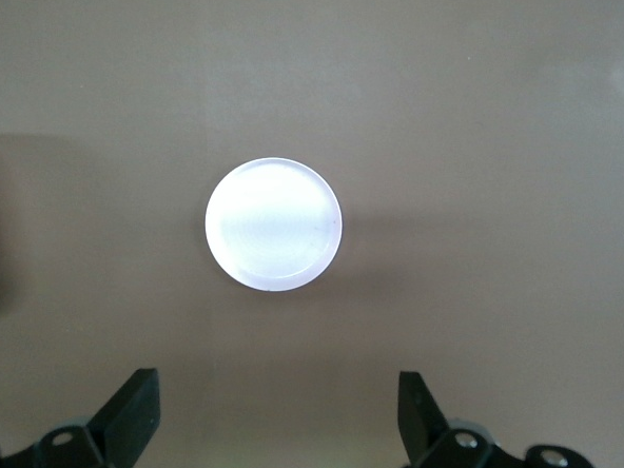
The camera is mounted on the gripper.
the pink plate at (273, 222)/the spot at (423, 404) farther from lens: The pink plate at (273, 222)
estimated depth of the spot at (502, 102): 21.6 inches
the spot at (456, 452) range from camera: 4.0 inches
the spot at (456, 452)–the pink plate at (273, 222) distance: 19.0 inches
